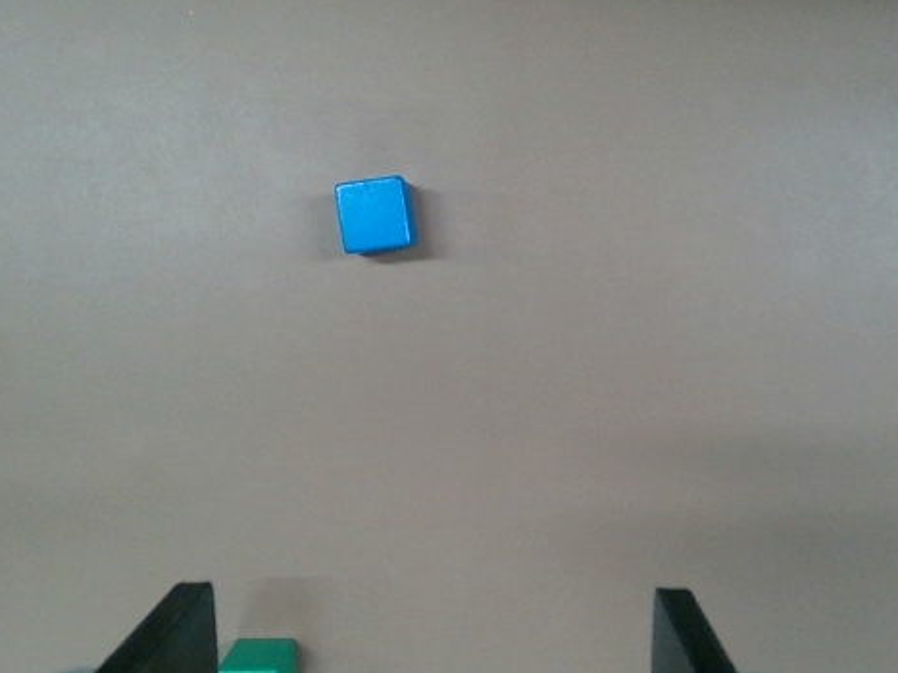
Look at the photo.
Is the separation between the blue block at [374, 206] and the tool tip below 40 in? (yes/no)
Yes.
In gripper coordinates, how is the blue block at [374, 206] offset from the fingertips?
Left: 2.7 in; up: 4.3 in; forward: 15.1 in.
